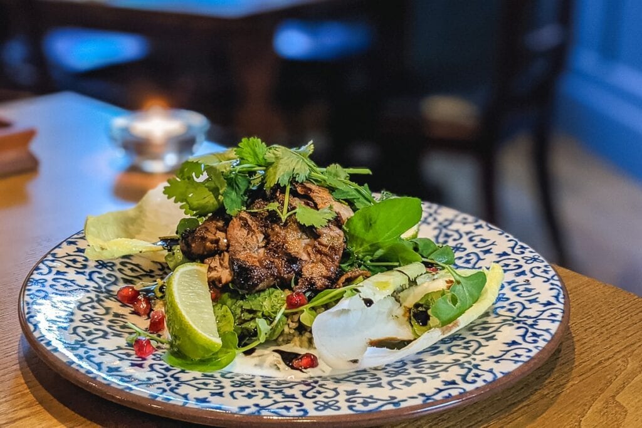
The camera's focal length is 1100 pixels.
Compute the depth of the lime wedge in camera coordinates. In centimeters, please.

52.4

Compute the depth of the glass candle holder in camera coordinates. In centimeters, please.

83.8

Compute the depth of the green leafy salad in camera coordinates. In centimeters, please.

55.8

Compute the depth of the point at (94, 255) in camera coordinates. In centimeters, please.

58.3

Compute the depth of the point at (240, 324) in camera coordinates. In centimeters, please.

54.7

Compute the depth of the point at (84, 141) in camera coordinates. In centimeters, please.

88.6

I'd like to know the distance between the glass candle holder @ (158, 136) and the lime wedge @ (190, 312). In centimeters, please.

33.7

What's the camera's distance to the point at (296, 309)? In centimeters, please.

53.4

